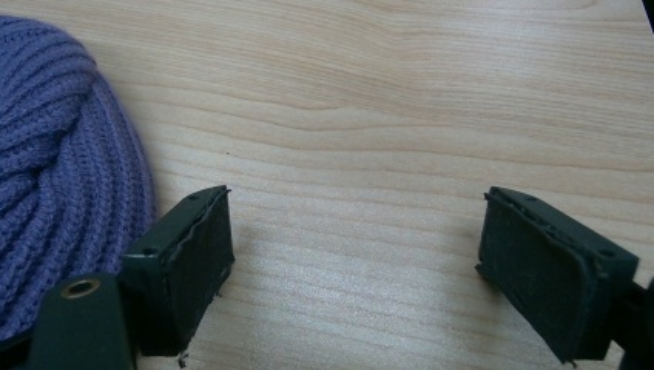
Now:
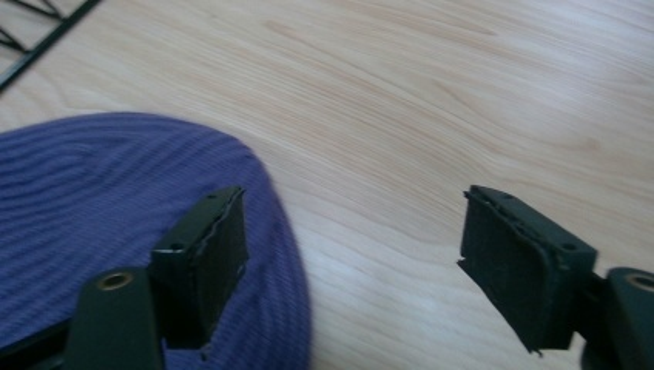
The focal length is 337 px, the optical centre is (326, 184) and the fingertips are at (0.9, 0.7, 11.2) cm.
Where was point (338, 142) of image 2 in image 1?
[201, 31]
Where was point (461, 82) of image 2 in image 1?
out of view
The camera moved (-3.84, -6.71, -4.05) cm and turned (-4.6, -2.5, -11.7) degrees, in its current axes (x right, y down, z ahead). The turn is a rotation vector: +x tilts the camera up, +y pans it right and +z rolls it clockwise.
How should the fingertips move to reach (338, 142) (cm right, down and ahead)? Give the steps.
Match in image 1: (201, 31)
Lens distortion: small
Without the rotation = (201, 31) rotated by (4.6, 2.5, 11.7) degrees = (250, -22)
Parallax in y = -22 - 142 = -164 px
Pixels from centre = -22 - 184 = -206 px
Depth = (focal length * move down - pixels from centre * move ahead) / parallax = (337 * (-6.71) - (-206) * (-4.05)) / (-164) = (-2261.27 - 834.3) / (-164) = -3095.57 / (-164) = 18.9 cm
Right of the camera = (x - centre x) * depth / focal length = (338 - 326) * 18.9 / 337 = 0.7 cm
Down from the camera = (y - centre y) * depth / focal length = (142 - 184) * 18.9 / 337 = -2.4 cm
Offset = (right, down, depth) - fingertips = (0.7, -2.4, 18.9) - (0.9, 0.7, 11.2) = (-0.2, -3.1, 7.7) cm
Would the fingertips close on that exact spot? no
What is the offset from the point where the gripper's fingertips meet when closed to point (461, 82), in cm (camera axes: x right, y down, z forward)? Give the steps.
Match in image 1: out of view, so can't triangulate
Estimated depth ≈ 20.6 cm
Right of the camera ≈ 8.4 cm
Down from the camera ≈ -6.3 cm
Offset = (right, down, depth) - fingertips = (8.4, -6.3, 20.6) - (0.9, 0.7, 11.2) = (7.5, -7.0, 9.4) cm
Would the fingertips close on that exact spot? no
